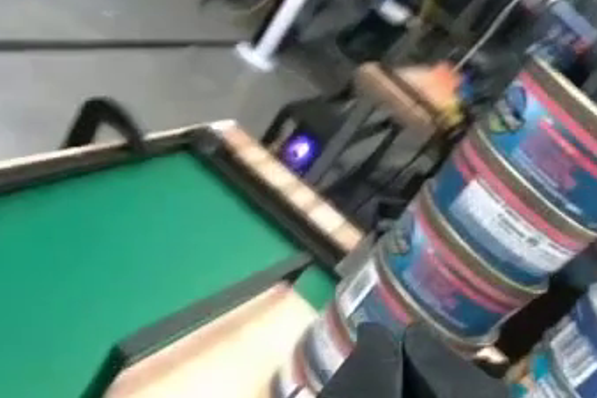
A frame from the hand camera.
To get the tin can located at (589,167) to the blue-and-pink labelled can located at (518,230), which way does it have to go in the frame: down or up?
down
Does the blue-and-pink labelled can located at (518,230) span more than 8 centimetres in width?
no
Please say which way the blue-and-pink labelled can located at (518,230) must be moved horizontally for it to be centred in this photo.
left
